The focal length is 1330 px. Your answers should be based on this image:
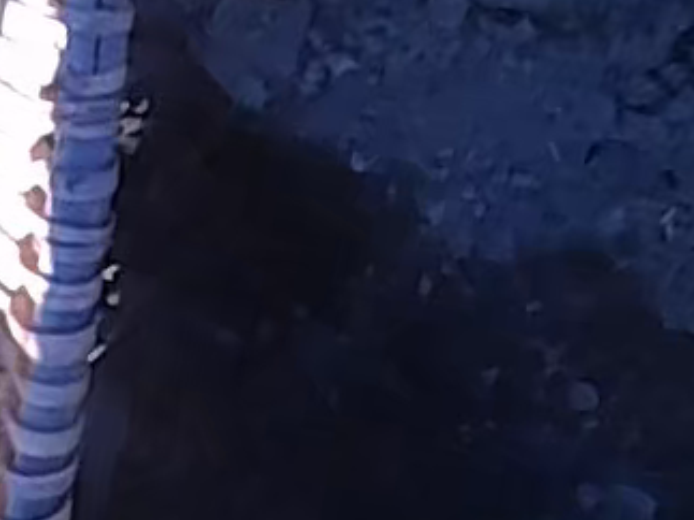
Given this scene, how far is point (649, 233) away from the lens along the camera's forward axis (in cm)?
36.9

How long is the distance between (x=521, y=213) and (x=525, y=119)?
2.9cm

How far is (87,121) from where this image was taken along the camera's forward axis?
0.325 meters

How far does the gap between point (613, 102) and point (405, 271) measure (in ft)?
0.297

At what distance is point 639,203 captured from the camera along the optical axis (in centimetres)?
36.4

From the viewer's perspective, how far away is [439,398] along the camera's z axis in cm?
44.9

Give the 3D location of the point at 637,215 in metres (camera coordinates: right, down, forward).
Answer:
(0.080, -0.012, 0.366)

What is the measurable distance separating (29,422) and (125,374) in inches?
4.41

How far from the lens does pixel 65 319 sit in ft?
1.089

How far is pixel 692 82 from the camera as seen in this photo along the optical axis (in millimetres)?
350

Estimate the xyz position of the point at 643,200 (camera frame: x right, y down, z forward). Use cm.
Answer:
(8.2, -1.6, 36.4)

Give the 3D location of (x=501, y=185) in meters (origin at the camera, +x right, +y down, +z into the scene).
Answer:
(0.043, -0.020, 0.365)

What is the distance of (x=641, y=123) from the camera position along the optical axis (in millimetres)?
354

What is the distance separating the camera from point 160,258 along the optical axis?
44.0cm

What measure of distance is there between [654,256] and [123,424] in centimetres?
18.7

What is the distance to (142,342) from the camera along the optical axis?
0.444 metres

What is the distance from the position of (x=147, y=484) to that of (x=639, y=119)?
0.210m
